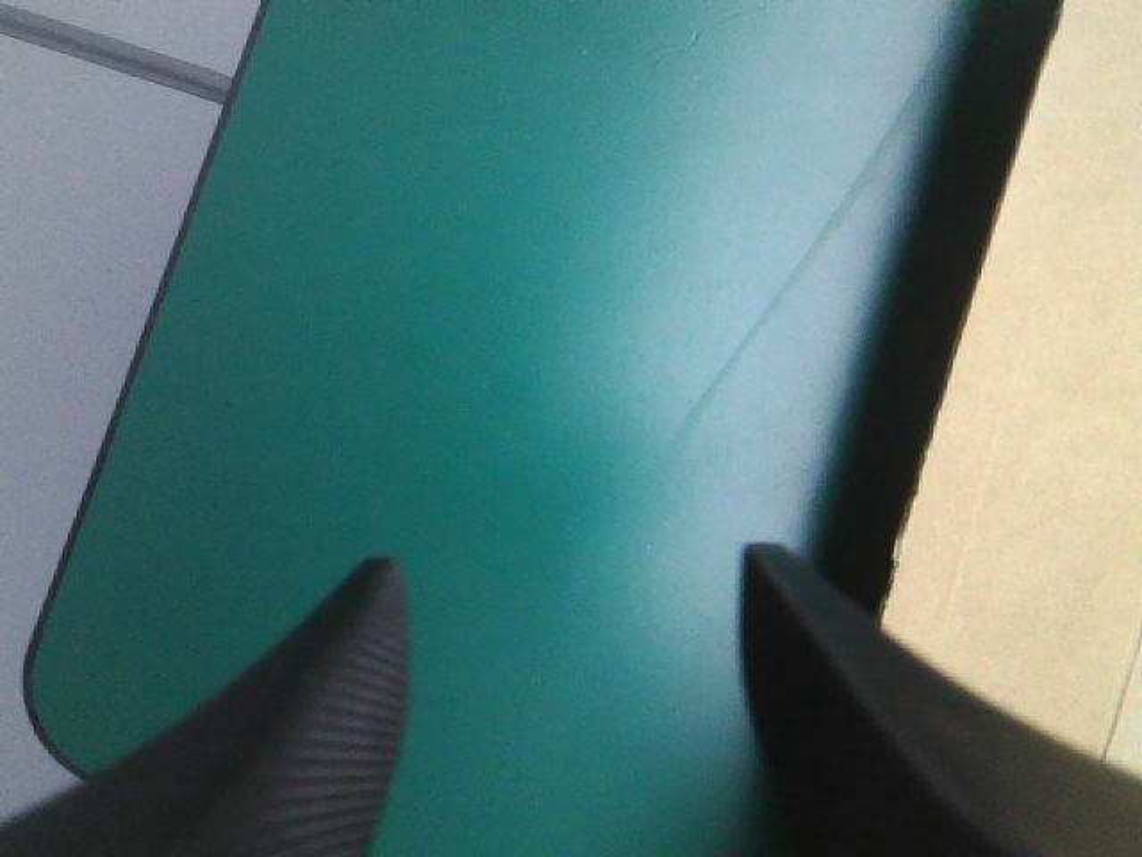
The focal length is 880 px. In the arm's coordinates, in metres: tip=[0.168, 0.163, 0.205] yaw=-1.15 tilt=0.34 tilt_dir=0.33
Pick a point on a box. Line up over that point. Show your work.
Box: pixel (1055, 413)
Going straight down, the gripper lands at: (554, 476)
Error right in the image: about 0.140 m
Error up in the image: about 0.015 m
Image right, in the arm's axes = (cos(yaw), sin(yaw)) = (cos(-1.15), sin(-1.15)) = (0.408, -0.913)
Image up, in the arm's axes = (-sin(yaw), cos(yaw)) = (0.913, 0.408)
Move = error right * image right + error up * image up = 0.140 * (0.408, -0.913) + 0.015 * (0.913, 0.408) = (0.071, -0.122) m
Target = tip + move = (0.168, 0.163) + (0.071, -0.122) = (0.239, 0.041) m
Length of the move = sqrt(0.071^2 + (-0.122)^2) = 0.141 m
Lined up already (within 0.02 m)? 0.141 >= 0.02, so no
